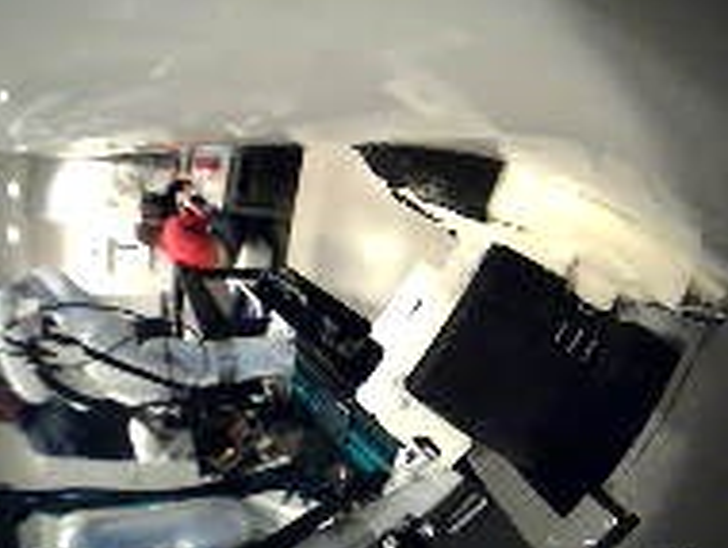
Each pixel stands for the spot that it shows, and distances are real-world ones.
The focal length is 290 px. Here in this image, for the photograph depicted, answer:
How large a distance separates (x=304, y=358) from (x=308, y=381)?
0.049m

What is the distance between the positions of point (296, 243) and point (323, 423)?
438 mm

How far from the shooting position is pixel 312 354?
589mm

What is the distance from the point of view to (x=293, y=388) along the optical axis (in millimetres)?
651

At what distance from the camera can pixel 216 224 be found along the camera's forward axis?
2.079 m

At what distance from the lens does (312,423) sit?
592 millimetres

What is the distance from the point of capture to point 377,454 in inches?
17.88

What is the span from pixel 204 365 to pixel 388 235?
0.431m

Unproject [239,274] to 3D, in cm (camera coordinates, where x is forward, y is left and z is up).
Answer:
(143.9, 64.2, -1.3)

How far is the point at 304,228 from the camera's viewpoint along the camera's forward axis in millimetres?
720

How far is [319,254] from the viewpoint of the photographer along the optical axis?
0.663 meters

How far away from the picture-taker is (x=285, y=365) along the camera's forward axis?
65.4cm

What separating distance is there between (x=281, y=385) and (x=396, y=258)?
42.8cm

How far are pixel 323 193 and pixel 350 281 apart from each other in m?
0.231

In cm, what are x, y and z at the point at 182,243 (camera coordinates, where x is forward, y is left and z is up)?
(189.3, 132.3, 18.7)

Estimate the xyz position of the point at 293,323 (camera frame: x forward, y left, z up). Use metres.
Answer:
(0.672, 0.164, -0.119)

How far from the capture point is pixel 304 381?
61.1 centimetres
